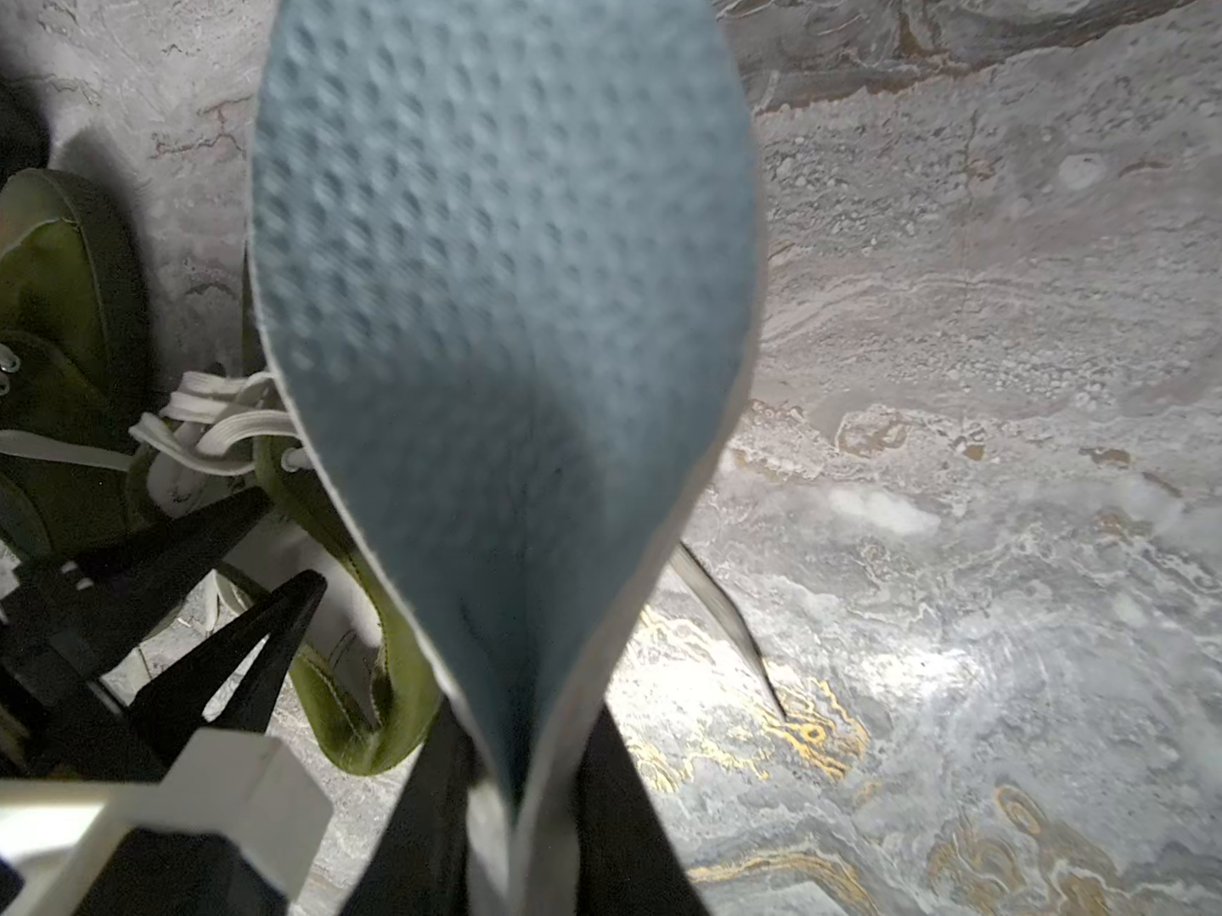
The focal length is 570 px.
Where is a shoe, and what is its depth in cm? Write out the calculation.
Position in the image: (1, 422)
Endpoints: (4, 542), (15, 175)
Apparent size = √((15 - 4)² + (542 - 175)²) = 367 px
Real size ≈ 18.9 cm
Distance = focal length · real size / apparent size = 570 · 18.9 / 367 = 29.4 cm
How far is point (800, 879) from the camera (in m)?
0.222
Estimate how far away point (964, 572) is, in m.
0.194
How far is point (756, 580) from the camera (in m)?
0.220
